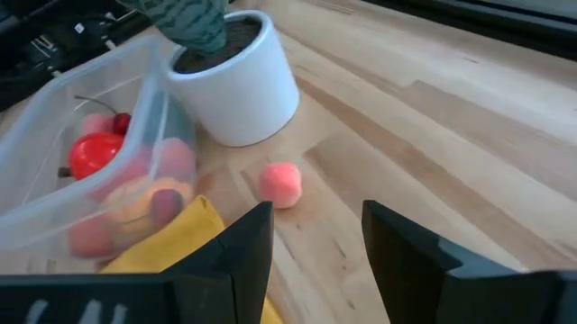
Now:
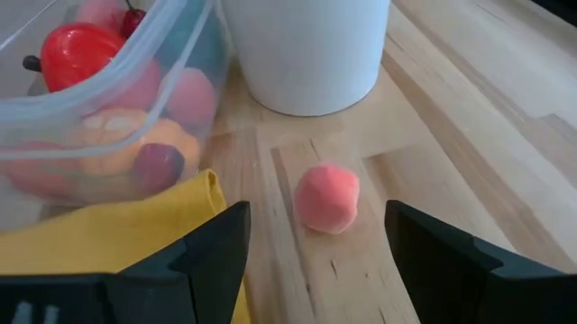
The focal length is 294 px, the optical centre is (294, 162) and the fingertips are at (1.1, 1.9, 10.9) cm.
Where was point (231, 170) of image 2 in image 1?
[217, 196]
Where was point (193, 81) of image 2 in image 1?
[172, 145]
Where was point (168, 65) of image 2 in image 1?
[151, 143]
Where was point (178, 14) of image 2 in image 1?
[150, 108]
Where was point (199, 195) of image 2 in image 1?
[200, 213]
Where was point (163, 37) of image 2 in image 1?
[145, 126]
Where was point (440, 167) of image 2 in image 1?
[353, 141]
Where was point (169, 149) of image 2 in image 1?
[170, 191]
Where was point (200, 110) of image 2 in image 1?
[184, 163]
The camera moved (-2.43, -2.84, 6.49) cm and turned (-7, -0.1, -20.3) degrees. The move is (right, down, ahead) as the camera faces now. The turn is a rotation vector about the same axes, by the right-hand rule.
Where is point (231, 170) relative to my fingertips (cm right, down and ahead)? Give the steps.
Match in image 1: (217, 196)
Lens distortion: small
Corrected for the turn = (217, 196) rotated by (7, 0.1, 20.3) degrees = (217, 132)
Shift in y = 132 − 170 = -38 px
Pixels from centre = 132 − 162 = -30 px
Depth = (focal length × move down − pixels from centre × move ahead) ÷ shift = (294 × (-2.84) − (-30) × 6.49) ÷ (-38) = (-834.96 − (-194.7)) ÷ (-38) = -640.26 ÷ (-38) = 16.8 cm
Right of the camera = (x − centre x) × depth ÷ focal length = (231 − 294) × 16.8 ÷ 294 = -3.6 cm
Down from the camera = (y − centre y) × depth ÷ focal length = (170 − 162) × 16.8 ÷ 294 = 0.5 cm
Offset = (right, down, depth) − fingertips = (-3.6, 0.5, 16.8) − (1.1, 1.9, 10.9) = (-4.7, -1.4, 5.9) cm
Between the fingers? no
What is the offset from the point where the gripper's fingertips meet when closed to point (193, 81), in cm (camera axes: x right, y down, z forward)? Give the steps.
Match in image 1: (172, 145)
Lens distortion: small
Corrected for the turn = (172, 145) rotated by (7, 0.1, 20.3) degrees = (190, 67)
Shift in y = 67 − 81 = -14 px
Pixels from centre = 67 − 162 = -95 px
Depth = (focal length × move down − pixels from centre × move ahead) ÷ shift = (294 × (-2.84) − (-95) × 6.49) ÷ (-14) = (-834.96 − (-616.55)) ÷ (-14) = -218.41 ÷ (-14) = 15.6 cm
Right of the camera = (x − centre x) × depth ÷ focal length = (193 − 294) × 15.6 ÷ 294 = -5.4 cm
Down from the camera = (y − centre y) × depth ÷ focal length = (81 − 162) × 15.6 ÷ 294 = -4.3 cm
Offset = (right, down, depth) − fingertips = (-5.4, -4.3, 15.6) − (1.1, 1.9, 10.9) = (-6.5, -6.2, 4.7) cm
Between the fingers? no
